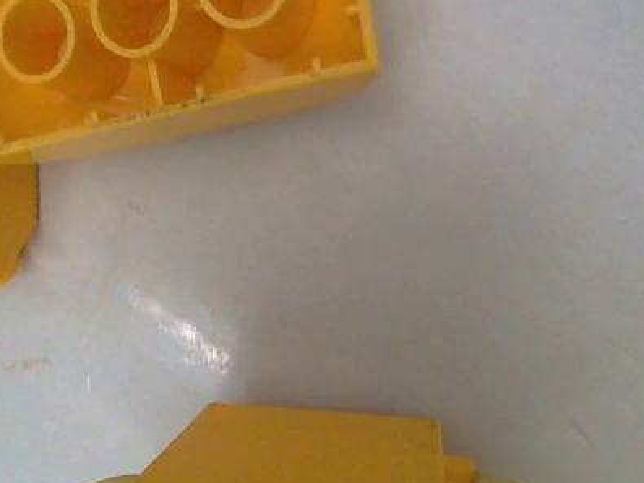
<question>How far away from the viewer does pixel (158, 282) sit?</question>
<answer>About 113 mm.</answer>
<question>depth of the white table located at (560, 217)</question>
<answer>About 99 mm.</answer>
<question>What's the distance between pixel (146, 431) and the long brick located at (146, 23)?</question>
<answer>About 71 mm.</answer>
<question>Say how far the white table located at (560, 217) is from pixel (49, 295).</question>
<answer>About 91 mm.</answer>
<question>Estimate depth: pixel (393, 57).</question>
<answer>About 103 mm.</answer>
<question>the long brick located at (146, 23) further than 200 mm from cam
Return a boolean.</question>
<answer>False</answer>
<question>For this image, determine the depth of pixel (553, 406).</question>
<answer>About 101 mm.</answer>
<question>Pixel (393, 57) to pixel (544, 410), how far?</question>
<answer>About 61 mm.</answer>
